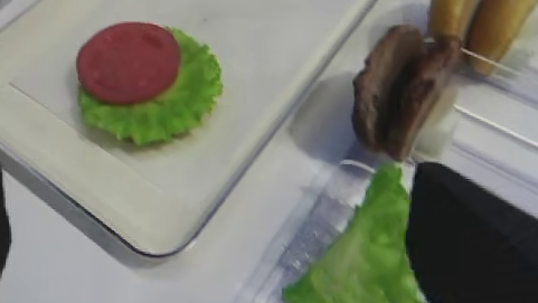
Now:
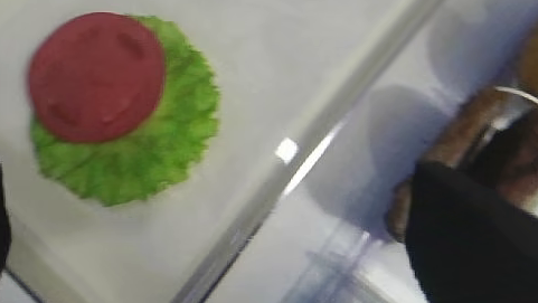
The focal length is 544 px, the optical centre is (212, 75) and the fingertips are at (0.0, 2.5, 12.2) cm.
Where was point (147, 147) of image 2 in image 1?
[169, 106]
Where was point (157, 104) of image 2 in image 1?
[175, 78]
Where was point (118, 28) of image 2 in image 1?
[144, 30]
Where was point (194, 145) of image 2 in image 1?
[206, 102]
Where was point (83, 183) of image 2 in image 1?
[120, 131]
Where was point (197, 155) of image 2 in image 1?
[209, 108]
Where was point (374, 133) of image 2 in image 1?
[340, 103]
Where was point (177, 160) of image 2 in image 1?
[193, 113]
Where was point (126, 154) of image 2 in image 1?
[153, 112]
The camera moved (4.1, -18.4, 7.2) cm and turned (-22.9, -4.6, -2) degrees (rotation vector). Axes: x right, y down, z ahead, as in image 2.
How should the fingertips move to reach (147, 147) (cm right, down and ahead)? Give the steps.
Match in image 1: (169, 106)
Lens distortion: small
Corrected for the turn = (169, 106) rotated by (22.9, 4.6, 2) degrees = (215, -120)
Parallax in y = -120 - 147 = -267 px
Pixels from centre = -120 - 75 = -195 px
Depth = (focal length × move down - pixels from centre × move ahead) / parallax = (544 × (-18.4) - (-195) × 7.2) / (-267) = (-10009.6 - (-1404)) / (-267) = -8605.6 / (-267) = 32.2 cm
Right of the camera = (x - centre x) × depth / focal length = (147 - 212) × 32.2 / 544 = -3.8 cm
Down from the camera = (y - centre y) × depth / focal length = (147 - 75) × 32.2 / 544 = 4.3 cm
Offset = (right, down, depth) - fingertips = (-3.8, 4.3, 32.2) - (0.0, 2.5, 12.2) = (-3.8, 1.8, 20.0) cm
Between the fingers? no
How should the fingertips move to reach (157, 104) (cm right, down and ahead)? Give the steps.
Match in image 1: (175, 78)
Lens distortion: small
Corrected for the turn = (175, 78) rotated by (22.9, 4.6, 2) degrees = (222, -152)
Parallax in y = -152 - 104 = -256 px
Pixels from centre = -152 - 75 = -227 px
Depth = (focal length × move down - pixels from centre × move ahead) / parallax = (544 × (-18.4) - (-227) × 7.2) / (-256) = (-10009.6 - (-1634.4)) / (-256) = -8375.2 / (-256) = 32.7 cm
Right of the camera = (x - centre x) × depth / focal length = (157 - 212) × 32.7 / 544 = -3.3 cm
Down from the camera = (y - centre y) × depth / focal length = (104 - 75) × 32.7 / 544 = 1.7 cm
Offset = (right, down, depth) - fingertips = (-3.3, 1.7, 32.7) - (0.0, 2.5, 12.2) = (-3.3, -0.8, 20.5) cm
Between the fingers? no
